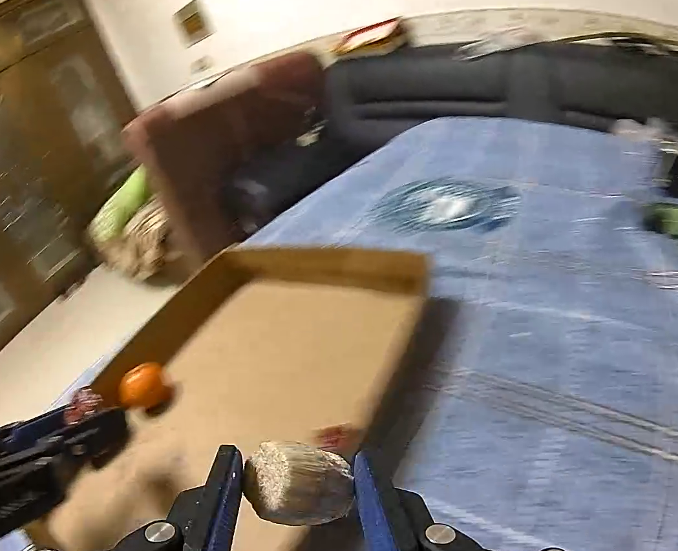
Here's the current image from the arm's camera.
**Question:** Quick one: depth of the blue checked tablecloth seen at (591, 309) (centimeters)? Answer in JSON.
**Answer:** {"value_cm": 24.9}

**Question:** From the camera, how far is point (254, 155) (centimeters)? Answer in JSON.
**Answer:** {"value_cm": 161.0}

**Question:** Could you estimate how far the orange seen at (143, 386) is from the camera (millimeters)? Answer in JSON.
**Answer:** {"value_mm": 254}

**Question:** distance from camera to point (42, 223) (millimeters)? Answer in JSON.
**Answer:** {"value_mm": 2557}

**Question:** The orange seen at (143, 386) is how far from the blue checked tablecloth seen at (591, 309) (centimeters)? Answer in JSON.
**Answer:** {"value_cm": 33.3}

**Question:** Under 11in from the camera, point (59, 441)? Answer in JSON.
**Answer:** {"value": true}

